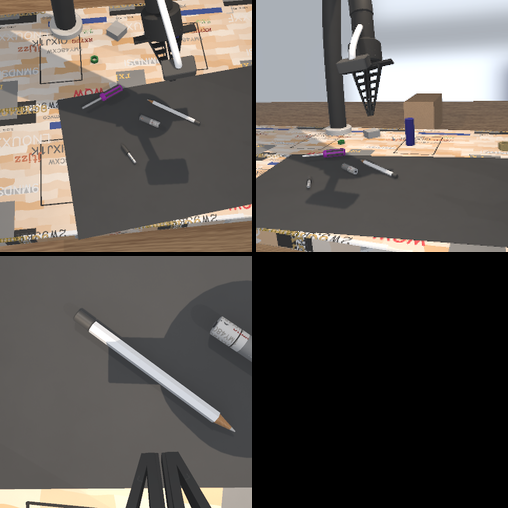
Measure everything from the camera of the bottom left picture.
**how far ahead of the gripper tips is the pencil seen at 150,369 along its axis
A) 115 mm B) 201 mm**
A

